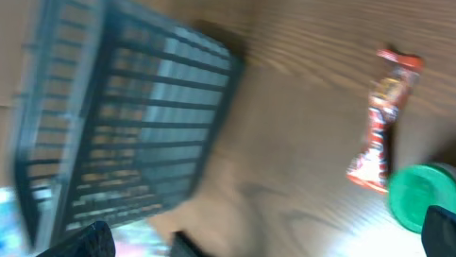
* **the green-lidded jar left/right from fingers:** right by 15 cm
* **jaw tips to the green-lidded jar forward along the gripper's axis:** 16 cm
